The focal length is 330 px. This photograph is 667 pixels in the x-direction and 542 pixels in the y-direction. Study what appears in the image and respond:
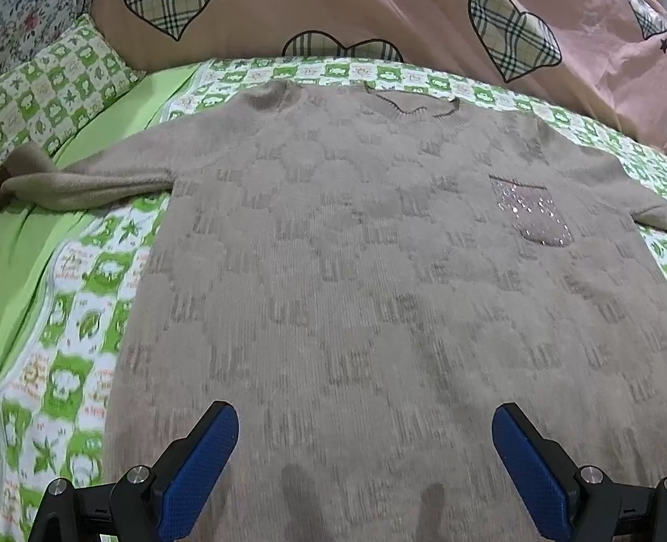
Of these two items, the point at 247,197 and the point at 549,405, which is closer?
the point at 549,405

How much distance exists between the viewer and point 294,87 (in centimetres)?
38.5

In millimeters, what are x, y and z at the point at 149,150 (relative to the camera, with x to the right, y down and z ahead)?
(-228, -153, 344)

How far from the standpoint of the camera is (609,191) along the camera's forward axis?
0.323 m

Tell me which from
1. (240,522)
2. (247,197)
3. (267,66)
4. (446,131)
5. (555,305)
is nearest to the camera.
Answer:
(240,522)

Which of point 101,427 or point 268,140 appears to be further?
point 268,140

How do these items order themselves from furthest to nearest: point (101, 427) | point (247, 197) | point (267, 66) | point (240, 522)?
1. point (267, 66)
2. point (247, 197)
3. point (101, 427)
4. point (240, 522)

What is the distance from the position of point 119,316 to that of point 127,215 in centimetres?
12.0

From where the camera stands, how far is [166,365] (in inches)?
6.77

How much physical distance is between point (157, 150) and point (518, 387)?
1.401 feet

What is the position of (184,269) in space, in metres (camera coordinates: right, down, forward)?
(-0.106, -0.003, 0.220)

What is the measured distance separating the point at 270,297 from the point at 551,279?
8.83 inches

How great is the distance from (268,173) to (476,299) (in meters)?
0.213

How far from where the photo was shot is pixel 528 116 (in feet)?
1.272

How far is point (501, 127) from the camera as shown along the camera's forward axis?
381mm

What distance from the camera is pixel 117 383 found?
0.160m

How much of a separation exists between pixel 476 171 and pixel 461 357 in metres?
0.228

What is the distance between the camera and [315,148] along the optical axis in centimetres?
32.9

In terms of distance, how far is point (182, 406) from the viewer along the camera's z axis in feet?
0.515

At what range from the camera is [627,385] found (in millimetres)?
161

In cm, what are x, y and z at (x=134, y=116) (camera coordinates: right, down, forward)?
(-31.4, -25.0, 40.9)

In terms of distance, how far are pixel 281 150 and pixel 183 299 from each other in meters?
0.192

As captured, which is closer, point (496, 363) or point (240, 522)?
point (240, 522)
